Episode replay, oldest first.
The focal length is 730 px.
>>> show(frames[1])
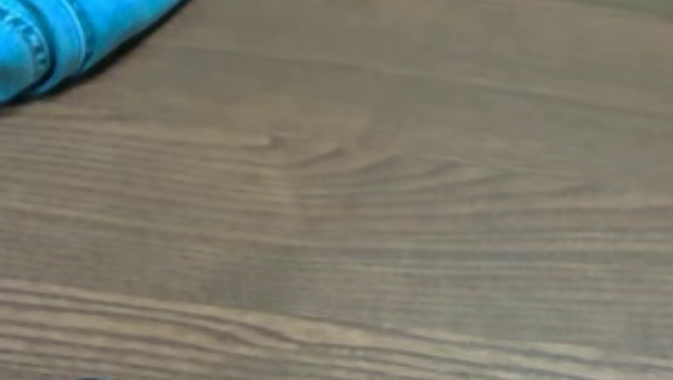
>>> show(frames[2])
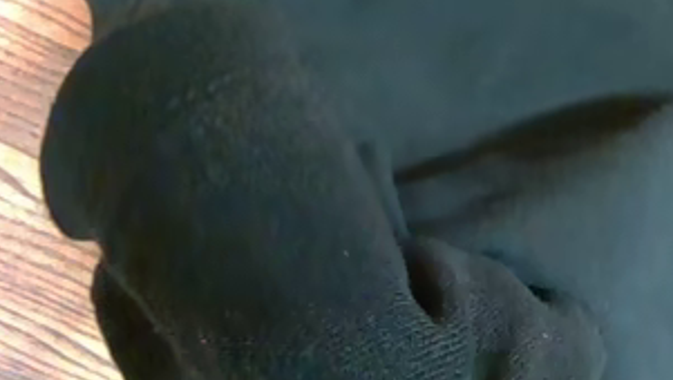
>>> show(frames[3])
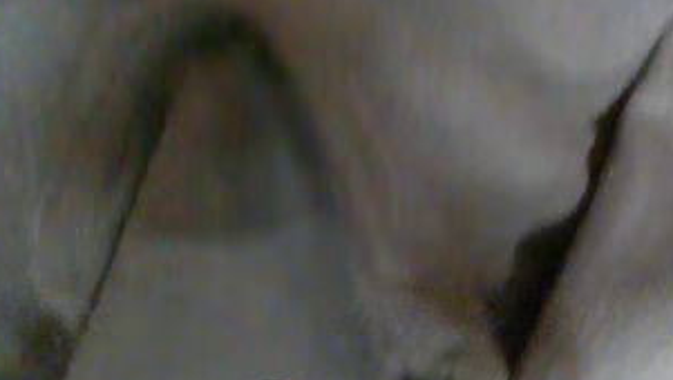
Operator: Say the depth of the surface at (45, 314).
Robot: roughly 16.0 cm
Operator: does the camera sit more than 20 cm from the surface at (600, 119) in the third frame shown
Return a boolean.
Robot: false
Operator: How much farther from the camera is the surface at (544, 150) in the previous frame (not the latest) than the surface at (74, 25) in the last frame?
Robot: 16.3 cm
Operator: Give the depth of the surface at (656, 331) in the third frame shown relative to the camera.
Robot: roughly 15.3 cm
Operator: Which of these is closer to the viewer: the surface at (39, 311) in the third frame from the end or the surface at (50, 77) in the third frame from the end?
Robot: the surface at (39, 311) in the third frame from the end
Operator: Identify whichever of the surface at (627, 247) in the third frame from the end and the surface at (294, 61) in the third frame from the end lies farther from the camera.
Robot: the surface at (294, 61) in the third frame from the end
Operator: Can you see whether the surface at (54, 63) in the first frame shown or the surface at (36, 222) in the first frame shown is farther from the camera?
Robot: the surface at (54, 63) in the first frame shown
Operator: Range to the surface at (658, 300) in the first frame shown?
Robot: roughly 32.6 cm
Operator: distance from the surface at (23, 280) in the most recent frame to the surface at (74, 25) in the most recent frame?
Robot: roughly 5.2 cm
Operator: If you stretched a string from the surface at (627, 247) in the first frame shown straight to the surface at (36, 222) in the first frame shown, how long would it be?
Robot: roughly 27.9 cm
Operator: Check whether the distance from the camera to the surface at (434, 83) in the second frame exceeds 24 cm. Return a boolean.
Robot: true
